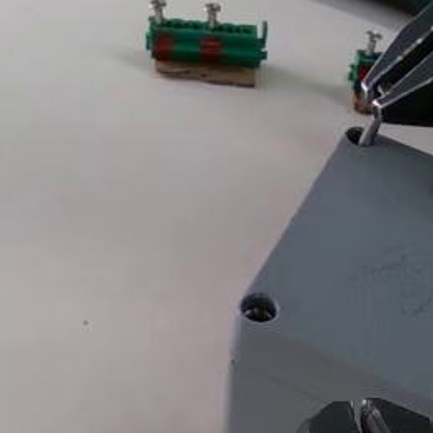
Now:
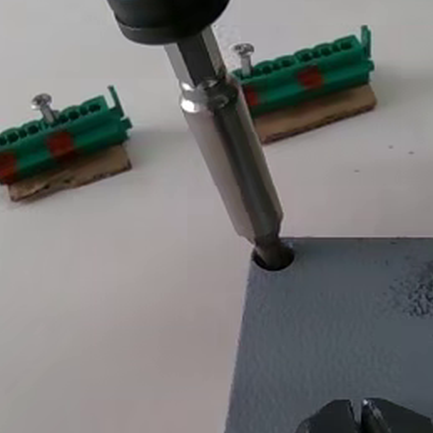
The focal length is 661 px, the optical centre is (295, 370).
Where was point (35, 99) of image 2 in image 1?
[209, 5]
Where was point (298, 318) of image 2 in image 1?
[363, 178]
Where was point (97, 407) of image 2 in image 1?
[173, 226]
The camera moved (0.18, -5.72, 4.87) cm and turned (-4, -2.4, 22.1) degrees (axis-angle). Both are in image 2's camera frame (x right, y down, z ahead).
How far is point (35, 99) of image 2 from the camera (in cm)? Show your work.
Match in image 1: (209, 5)
Lens distortion: small
With the camera's turn undone = (209, 5) rotated by (4, 2.4, -22.1) degrees = (90, 4)
Parallax in y = 4 - 99 = -95 px
Pixels from centre = 4 - 370 = -366 px
Depth = (focal length * move down - pixels from centre * move ahead) / parallax = (661 * (-5.72) - (-366) * 4.87) / (-95) = (-3780.92 - (-1782.42)) / (-95) = -1998.5 / (-95) = 21.0 cm
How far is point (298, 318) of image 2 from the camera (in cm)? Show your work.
Match in image 1: (363, 178)
Lens distortion: small
With the camera's turn undone = (363, 178) rotated by (4, 2.4, -22.1) degrees = (304, 110)
Parallax in y = 110 - 318 = -208 px
Pixels from centre = 110 - 370 = -260 px
Depth = (focal length * move down - pixels from centre * move ahead) / parallax = (661 * (-5.72) - (-260) * 4.87) / (-208) = (-3780.92 - (-1266.2)) / (-208) = -2514.72 / (-208) = 12.1 cm
